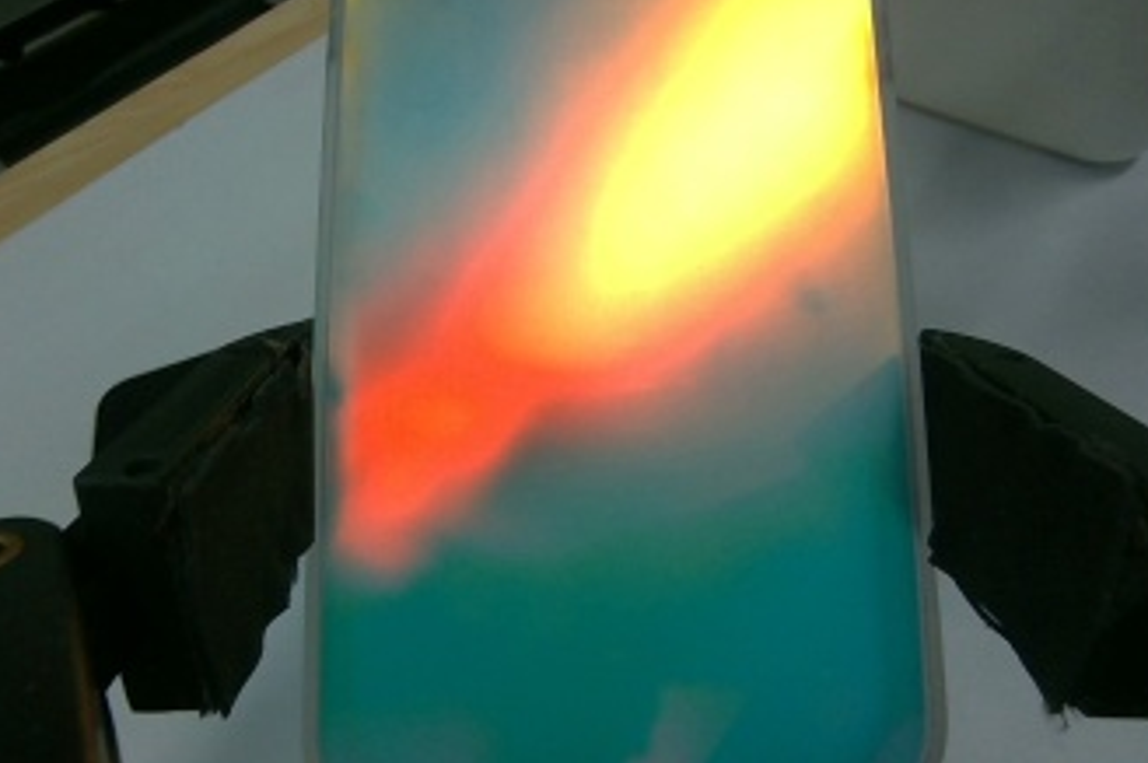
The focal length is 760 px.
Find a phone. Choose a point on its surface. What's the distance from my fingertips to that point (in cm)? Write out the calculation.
Where the fingertips would meet: at (607, 397), depth ≈ 11.4 cm
Phone: at (621, 582), depth ≈ 7.8 cm
Ahead = object depth − fingertip depth = 7.8 − 11.4 = -3.6 cm
Right of the fingertips ≈ -0.2 cm
Down from the fingertips ≈ 1.7 cm
Distance = √(ahead² + right² + down²) = √((-3.6)² + (-0.2)² + 1.7²) = 4.0 cm
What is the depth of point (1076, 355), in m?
0.228
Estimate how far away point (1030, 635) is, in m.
0.074
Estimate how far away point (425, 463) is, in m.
0.078
